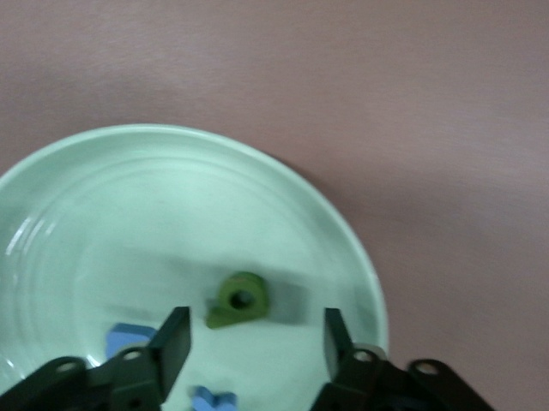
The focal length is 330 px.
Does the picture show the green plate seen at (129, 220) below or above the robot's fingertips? In the picture, the green plate seen at (129, 220) is above the robot's fingertips.
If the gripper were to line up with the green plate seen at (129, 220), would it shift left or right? It's left for the green plate seen at (129, 220).
